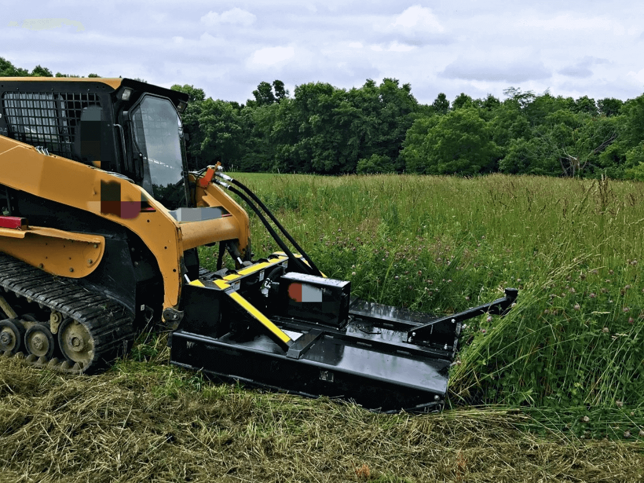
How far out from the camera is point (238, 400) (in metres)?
3.17

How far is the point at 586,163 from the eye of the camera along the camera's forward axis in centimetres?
2705

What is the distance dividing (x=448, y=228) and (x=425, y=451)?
173 inches

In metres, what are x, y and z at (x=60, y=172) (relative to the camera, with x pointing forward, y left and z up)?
(3.72, 1.99, 0.52)

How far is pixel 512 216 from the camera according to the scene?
6180 mm

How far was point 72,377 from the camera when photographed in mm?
3561

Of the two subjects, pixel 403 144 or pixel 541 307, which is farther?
pixel 403 144

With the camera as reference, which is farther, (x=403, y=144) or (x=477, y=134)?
(x=403, y=144)

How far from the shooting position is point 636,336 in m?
3.16

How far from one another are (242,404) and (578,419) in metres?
2.09

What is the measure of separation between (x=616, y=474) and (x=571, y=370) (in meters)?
0.79

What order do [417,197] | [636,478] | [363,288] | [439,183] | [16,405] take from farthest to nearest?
[439,183] → [417,197] → [363,288] → [16,405] → [636,478]

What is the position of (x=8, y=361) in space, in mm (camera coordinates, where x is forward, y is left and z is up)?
(3711, 2381, -910)

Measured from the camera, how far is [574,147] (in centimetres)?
2888

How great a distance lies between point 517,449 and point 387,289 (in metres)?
2.29

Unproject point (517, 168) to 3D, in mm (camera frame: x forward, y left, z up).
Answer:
(30562, -12227, 4579)

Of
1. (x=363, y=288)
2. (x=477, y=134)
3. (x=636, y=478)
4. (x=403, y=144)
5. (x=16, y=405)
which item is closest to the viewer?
(x=636, y=478)

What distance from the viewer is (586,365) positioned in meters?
3.24

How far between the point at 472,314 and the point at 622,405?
1018 millimetres

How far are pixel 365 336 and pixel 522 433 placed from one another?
3.90 ft

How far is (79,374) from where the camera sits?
3.60 metres

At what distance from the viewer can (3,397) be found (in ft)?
10.4

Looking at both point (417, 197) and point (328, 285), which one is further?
point (417, 197)
